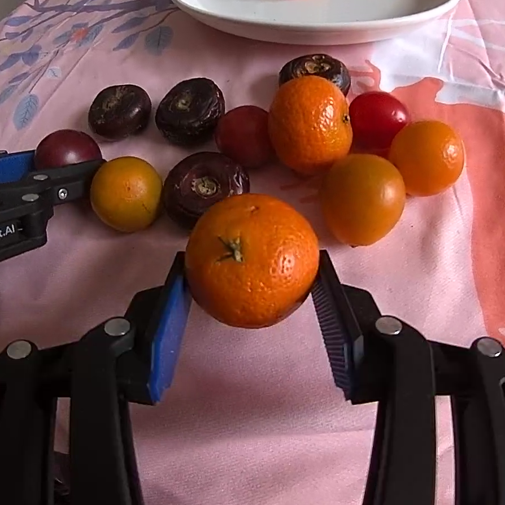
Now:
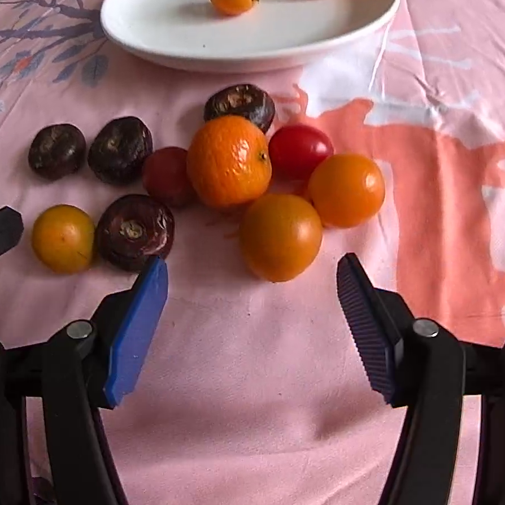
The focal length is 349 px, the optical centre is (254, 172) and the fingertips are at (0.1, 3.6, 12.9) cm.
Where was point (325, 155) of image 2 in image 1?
[404, 122]
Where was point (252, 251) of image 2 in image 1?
[334, 212]
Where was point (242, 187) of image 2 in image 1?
[327, 145]
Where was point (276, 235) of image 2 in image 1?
[362, 195]
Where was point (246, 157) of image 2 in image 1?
[332, 114]
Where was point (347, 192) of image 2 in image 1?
[429, 159]
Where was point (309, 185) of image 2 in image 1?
[390, 151]
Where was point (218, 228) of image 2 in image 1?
[294, 191]
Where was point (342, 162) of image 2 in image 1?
[425, 128]
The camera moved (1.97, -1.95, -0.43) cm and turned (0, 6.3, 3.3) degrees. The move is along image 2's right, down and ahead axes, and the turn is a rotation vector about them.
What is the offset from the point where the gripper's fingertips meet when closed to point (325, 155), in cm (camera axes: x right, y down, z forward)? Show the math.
Match in image 1: (404, 122)
Lens distortion: too large to triangulate
Depth ≈ 17.2 cm
Right of the camera = (x − centre x) × depth / focal length = (325 − 254) × 17.2 / 349 = 3.5 cm
Down from the camera = (y − centre y) × depth / focal length = (155 − 172) × 17.2 / 349 = -0.8 cm
Offset = (right, down, depth) − fingertips = (3.5, -0.8, 17.2) − (0.1, 3.6, 12.9) = (3.4, -4.4, 4.3) cm
Would closing now pinch that exact spot? no
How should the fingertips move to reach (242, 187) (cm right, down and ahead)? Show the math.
Match in image 1: (327, 145)
Lens distortion: small
Corrected for the turn = (327, 145) rotated by (0, -6.3, -3.3) degrees = (286, 142)
Disparity in y = 142 − 187 = -45 px
Pixels from centre = 142 − 172 = -30 px
Depth = (focal length × move down − pixels from centre × move ahead) / disparity = (349 × (-1.95) − (-30) × (-0.43)) / (-45) = (-680.55 − 12.9) / (-45) = -693.45 / (-45) = 15.4 cm
Right of the camera = (x − centre x) × depth / focal length = (242 − 254) × 15.4 / 349 = -0.5 cm
Down from the camera = (y − centre y) × depth / focal length = (187 − 172) × 15.4 / 349 = 0.7 cm
Offset = (right, down, depth) − fingertips = (-0.5, 0.7, 15.4) − (0.1, 3.6, 12.9) = (-0.6, -2.9, 2.5) cm
Would closing now pinch that exact spot? no
